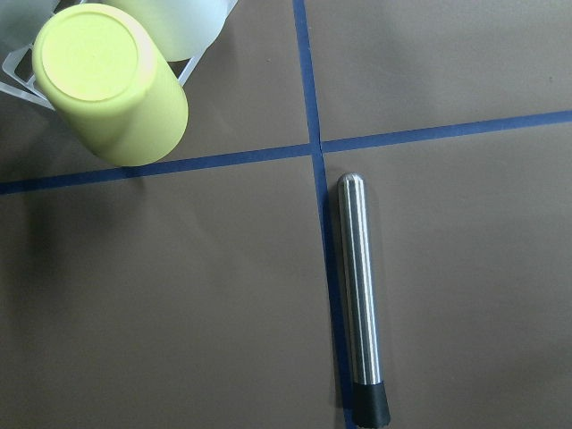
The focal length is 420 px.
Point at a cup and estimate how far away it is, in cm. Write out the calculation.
Pixel: (102, 71)
Edge pixels: (63, 119), (157, 50)
Size in pixels = √((157 − 63)² + (119 − 50)²) = 117 px
Actual size ≈ 5.8 cm
Distance = focal length × actual size / size in pixels = 420 × 5.8 / 117 = 20.8 cm
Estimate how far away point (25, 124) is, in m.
0.35
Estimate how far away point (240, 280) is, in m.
0.36
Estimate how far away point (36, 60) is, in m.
0.19
